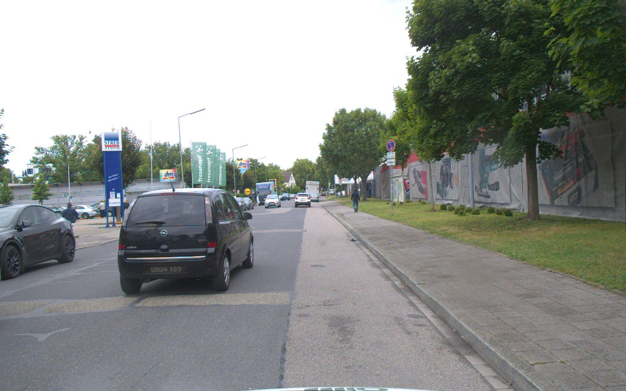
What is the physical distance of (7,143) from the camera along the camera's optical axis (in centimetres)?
2227

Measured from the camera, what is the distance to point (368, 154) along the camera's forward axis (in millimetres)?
57943

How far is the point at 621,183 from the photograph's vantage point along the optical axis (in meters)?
15.4

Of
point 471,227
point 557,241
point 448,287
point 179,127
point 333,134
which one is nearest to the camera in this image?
point 448,287

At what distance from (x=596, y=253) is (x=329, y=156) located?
50.5 meters

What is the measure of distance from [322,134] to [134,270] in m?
56.2

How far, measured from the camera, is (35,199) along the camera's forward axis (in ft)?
258

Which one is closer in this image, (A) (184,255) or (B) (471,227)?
(A) (184,255)

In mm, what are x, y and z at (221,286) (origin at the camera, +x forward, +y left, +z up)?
(7869, 1443, -1348)

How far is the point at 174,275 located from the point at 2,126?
18.9m

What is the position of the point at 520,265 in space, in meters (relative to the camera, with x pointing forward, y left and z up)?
(9.03, -3.48, -1.20)

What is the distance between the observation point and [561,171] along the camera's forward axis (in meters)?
18.9

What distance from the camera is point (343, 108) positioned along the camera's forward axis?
61.3 meters

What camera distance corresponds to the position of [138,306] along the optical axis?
7419 millimetres

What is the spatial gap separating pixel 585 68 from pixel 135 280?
7300mm

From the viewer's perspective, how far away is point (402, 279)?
31.3ft

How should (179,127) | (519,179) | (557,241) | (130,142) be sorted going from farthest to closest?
(179,127) → (130,142) → (519,179) → (557,241)

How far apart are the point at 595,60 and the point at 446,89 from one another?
7428 mm

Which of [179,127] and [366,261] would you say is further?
[179,127]

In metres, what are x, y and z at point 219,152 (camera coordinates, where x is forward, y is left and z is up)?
(59.24, 11.04, 4.29)

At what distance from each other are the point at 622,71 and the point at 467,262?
4039mm

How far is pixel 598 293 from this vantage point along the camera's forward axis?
6571mm
